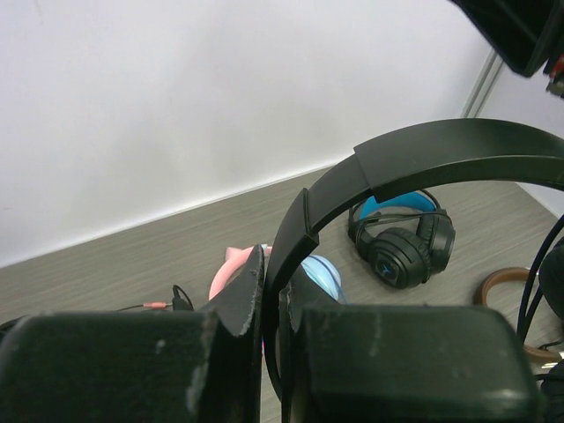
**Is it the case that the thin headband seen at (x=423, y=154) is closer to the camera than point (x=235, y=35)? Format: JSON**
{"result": true}

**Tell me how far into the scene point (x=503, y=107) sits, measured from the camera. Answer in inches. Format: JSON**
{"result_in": 30.7}

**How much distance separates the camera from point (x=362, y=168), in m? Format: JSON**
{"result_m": 0.087}

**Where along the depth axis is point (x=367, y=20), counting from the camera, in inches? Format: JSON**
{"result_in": 22.5}

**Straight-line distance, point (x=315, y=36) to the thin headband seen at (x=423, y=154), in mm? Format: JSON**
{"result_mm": 546}

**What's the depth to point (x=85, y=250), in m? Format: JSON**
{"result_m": 0.630}

